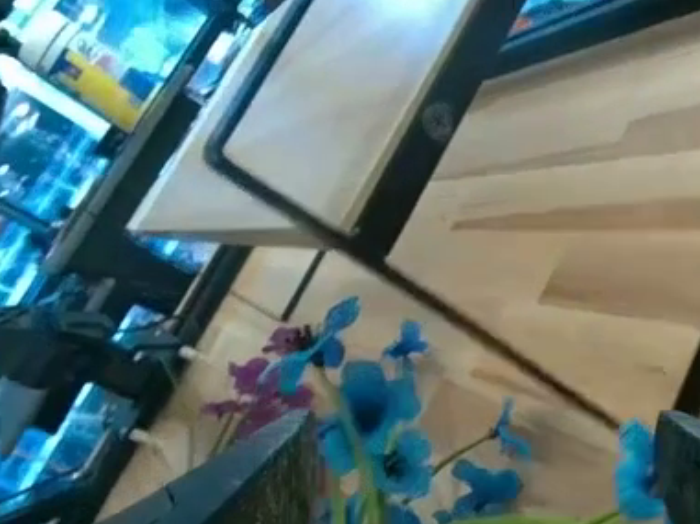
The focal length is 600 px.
hand lateral shift for the blue blossoms located at (373,412) = 3.2 cm to the left
the blue blossoms located at (373,412) forward distance from tips along the gripper's pointing direction = 8.5 cm
